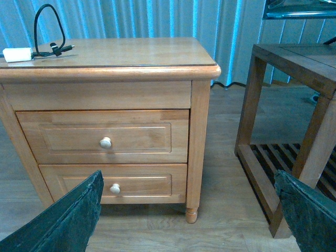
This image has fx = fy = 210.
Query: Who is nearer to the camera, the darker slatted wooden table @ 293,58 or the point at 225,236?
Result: The darker slatted wooden table @ 293,58
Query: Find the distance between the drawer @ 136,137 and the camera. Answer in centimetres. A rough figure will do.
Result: 47 centimetres
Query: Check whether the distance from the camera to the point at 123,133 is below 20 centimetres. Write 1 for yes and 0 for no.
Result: 0
